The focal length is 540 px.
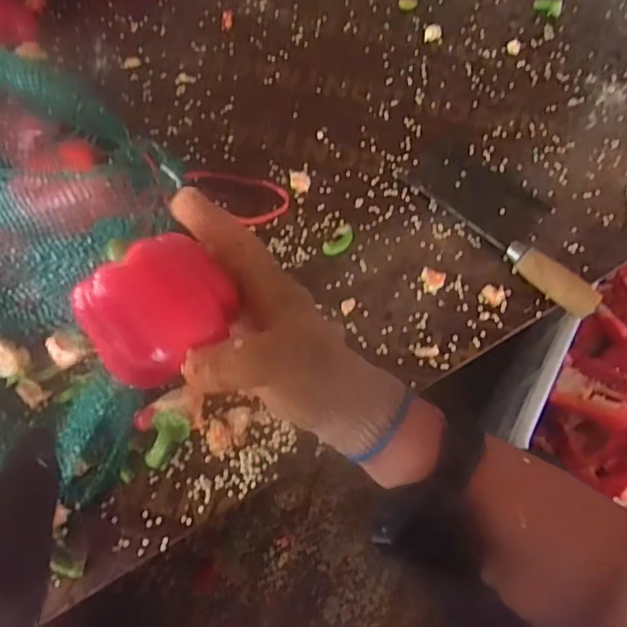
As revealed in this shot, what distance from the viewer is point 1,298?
470 mm

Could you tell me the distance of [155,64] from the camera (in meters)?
0.667

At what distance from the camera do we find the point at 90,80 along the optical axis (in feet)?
2.009

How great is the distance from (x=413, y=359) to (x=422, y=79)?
35.9 centimetres

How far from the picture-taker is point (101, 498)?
18.54 inches

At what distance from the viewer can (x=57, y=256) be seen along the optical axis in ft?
1.539

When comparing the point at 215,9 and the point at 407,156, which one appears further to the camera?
the point at 215,9

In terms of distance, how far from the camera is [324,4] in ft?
2.321

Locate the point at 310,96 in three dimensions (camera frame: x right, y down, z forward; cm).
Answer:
(-0.3, -26.2, 65.0)

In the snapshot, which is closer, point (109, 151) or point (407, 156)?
point (109, 151)

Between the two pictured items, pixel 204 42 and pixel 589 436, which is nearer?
pixel 589 436

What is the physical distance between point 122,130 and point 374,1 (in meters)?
0.382

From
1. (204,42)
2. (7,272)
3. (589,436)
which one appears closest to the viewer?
(7,272)

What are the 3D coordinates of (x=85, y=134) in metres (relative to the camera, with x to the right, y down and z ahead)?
(-0.231, -0.181, 0.545)

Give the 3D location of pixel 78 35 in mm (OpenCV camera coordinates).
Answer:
(-295, -350, 678)

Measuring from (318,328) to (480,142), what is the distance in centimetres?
42.4

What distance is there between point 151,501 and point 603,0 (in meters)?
0.808

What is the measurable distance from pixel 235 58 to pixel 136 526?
0.549m

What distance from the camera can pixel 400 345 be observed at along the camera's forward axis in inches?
21.08

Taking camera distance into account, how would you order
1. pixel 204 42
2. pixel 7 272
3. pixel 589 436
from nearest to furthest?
1. pixel 7 272
2. pixel 589 436
3. pixel 204 42

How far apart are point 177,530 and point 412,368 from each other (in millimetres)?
260

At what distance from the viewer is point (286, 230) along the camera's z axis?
0.575 m

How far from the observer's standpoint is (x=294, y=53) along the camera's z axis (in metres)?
0.678
